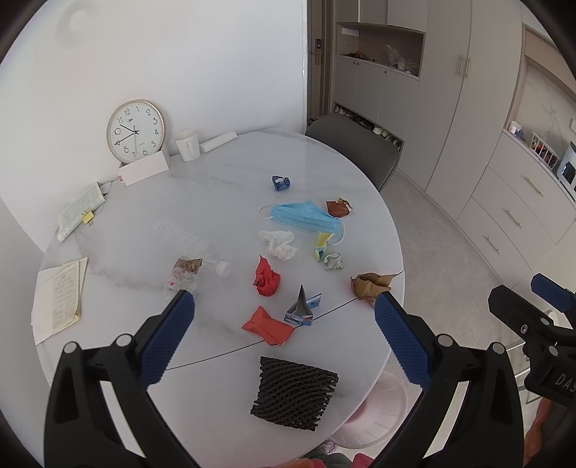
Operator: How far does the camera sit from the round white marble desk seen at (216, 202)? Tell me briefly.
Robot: About 59.7 centimeters.
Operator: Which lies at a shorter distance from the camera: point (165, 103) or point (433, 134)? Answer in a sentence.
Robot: I'd say point (165, 103).
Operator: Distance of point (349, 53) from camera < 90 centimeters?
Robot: No.
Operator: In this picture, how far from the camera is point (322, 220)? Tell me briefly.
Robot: Approximately 49.1 centimeters.
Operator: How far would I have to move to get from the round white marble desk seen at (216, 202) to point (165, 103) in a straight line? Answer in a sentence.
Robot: I'd say 47.2 centimeters.
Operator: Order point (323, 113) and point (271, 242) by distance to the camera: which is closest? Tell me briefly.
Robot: Point (271, 242), it seems.
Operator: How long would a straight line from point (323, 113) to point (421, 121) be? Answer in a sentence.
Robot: They're about 152.6 centimeters apart.
